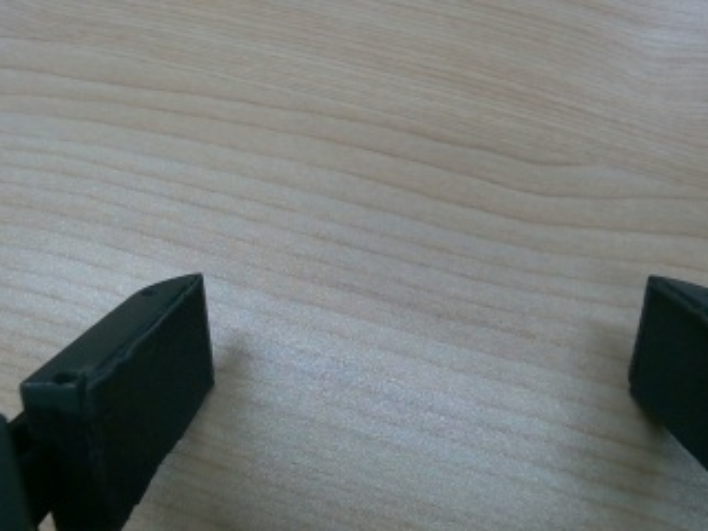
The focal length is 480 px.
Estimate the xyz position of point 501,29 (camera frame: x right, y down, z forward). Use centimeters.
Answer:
(4.6, -7.3, 14.7)

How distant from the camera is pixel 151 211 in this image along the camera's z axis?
0.407ft

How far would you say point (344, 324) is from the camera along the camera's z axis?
108mm

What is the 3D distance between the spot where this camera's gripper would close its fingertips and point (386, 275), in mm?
8

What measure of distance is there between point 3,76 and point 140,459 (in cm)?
13.8

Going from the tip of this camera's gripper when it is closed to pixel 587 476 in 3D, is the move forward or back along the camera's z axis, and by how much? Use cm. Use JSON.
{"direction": "back", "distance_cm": 2.0}

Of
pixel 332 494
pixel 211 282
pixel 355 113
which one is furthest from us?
pixel 355 113

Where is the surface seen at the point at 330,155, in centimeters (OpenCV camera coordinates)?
(-0.6, -2.9, 12.9)

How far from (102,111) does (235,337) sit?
8.1cm

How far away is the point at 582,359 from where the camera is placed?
10.2 cm

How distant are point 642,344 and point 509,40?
10.4 cm

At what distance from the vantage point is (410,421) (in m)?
0.10

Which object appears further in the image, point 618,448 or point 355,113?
point 355,113

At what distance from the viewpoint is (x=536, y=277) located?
11.0 cm

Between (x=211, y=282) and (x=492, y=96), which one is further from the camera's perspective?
(x=492, y=96)

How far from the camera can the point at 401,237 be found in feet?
0.38

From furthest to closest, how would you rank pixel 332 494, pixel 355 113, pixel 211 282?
1. pixel 355 113
2. pixel 211 282
3. pixel 332 494

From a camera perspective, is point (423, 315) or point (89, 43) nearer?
point (423, 315)

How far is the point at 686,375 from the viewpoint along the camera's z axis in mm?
72

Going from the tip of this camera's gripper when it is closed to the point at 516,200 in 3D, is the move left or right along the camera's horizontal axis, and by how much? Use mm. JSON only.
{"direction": "right", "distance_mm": 27}

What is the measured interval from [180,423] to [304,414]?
0.03m

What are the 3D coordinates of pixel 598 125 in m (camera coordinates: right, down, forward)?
(0.067, -0.039, 0.129)

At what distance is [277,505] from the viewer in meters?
0.09

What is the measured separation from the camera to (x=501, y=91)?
136 millimetres

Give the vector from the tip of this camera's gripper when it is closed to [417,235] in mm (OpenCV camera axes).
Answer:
(1, -14, 5)

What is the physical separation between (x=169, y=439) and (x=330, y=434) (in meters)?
0.03

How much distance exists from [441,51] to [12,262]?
0.421 ft
